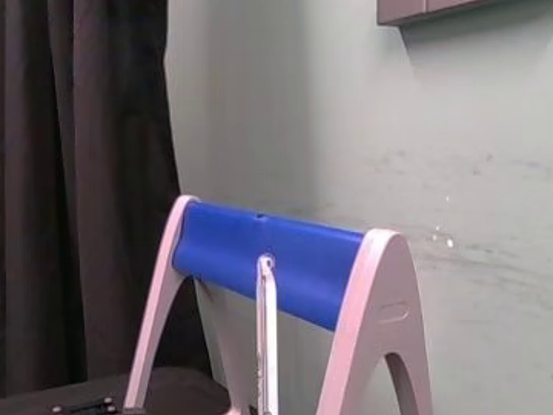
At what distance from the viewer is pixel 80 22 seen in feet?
3.153

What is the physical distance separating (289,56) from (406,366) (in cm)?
78.7

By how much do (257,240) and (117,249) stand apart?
0.536 metres

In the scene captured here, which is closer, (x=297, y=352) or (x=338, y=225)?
(x=338, y=225)

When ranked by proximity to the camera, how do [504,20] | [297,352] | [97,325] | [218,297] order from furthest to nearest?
[297,352] > [97,325] > [504,20] > [218,297]

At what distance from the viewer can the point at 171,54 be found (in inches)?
58.37

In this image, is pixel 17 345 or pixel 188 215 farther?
pixel 17 345

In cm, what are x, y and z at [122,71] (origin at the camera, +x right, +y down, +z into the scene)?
(-26.3, -22.9, 104.1)

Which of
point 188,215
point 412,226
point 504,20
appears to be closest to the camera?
point 188,215

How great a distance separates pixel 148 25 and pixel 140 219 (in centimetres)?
34.4

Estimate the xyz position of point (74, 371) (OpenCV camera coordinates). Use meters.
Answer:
(-0.388, 0.313, 1.112)

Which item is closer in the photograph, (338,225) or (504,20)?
(504,20)

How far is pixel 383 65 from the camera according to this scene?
0.918m

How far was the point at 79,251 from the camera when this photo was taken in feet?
3.372

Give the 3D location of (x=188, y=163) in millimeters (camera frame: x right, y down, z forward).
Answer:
(-212, -102, 1452)

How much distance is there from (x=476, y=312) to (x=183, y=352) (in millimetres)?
594

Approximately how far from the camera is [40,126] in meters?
1.060

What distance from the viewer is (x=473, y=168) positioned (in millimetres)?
791

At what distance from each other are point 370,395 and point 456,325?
23.0cm

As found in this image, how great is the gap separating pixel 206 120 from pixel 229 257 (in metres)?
0.876

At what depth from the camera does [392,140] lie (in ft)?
2.981

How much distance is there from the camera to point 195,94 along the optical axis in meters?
1.401

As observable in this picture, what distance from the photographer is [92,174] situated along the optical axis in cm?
96.4
